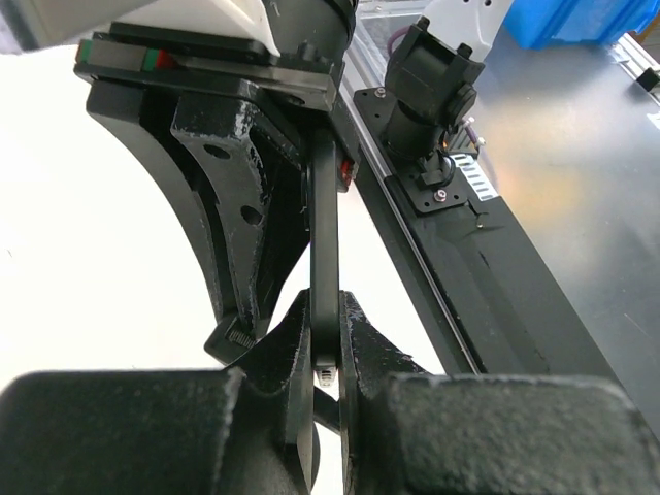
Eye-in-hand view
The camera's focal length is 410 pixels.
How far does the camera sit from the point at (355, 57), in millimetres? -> 569 mm or so.
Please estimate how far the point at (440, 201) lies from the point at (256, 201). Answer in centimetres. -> The distance is about 35.9 cm.
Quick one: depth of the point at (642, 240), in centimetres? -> Depth: 50.1 cm.
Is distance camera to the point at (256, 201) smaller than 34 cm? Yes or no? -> Yes
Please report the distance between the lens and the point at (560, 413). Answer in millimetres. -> 32 mm from the camera.
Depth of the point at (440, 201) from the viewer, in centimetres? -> Depth: 46.0 cm.
